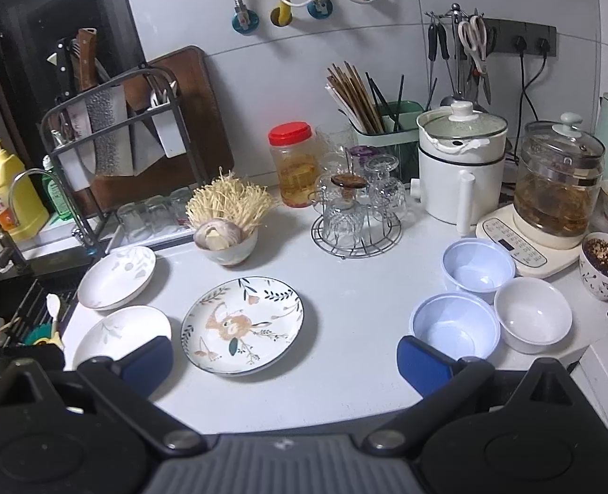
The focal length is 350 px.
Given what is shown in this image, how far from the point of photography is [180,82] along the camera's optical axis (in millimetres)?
652

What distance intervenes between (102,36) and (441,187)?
88.4 centimetres

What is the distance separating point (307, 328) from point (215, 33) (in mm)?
619

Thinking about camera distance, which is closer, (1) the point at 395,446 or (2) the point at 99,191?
(1) the point at 395,446

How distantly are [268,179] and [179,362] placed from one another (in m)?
0.512

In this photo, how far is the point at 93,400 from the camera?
0.217 ft

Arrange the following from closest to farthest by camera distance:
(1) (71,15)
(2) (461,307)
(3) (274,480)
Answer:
(3) (274,480), (2) (461,307), (1) (71,15)

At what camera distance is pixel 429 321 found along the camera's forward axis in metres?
0.454

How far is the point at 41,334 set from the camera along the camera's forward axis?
677 millimetres

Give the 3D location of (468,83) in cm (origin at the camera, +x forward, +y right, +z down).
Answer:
(62.2, 35.2, -34.6)

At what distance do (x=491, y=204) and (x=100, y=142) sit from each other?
0.766 metres

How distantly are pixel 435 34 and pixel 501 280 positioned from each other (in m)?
0.513

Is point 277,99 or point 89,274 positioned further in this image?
point 277,99

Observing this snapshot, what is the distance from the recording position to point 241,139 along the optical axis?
77.6 cm

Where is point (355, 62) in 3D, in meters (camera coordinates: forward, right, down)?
(0.691, 0.117, -0.409)

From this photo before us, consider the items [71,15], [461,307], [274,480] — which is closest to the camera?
[274,480]

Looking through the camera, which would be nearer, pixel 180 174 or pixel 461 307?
pixel 461 307

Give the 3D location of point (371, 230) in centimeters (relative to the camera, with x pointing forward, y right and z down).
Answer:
(60.8, 11.8, -2.9)

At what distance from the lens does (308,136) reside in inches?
27.78

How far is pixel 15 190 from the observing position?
78.1 cm

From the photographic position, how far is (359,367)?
0.431m

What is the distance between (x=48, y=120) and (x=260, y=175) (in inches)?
20.22

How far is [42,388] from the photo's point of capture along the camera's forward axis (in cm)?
5.9
